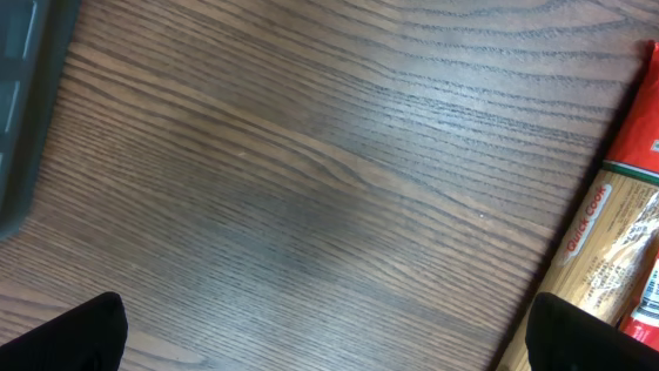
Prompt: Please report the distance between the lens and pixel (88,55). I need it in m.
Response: 0.213 m

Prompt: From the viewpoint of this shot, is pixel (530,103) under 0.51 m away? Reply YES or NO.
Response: YES

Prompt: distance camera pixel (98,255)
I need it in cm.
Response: 23.9 cm

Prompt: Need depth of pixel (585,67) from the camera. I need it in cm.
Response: 20.9 cm

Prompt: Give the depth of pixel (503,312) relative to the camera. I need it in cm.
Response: 24.1 cm

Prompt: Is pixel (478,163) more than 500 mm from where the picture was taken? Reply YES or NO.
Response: NO

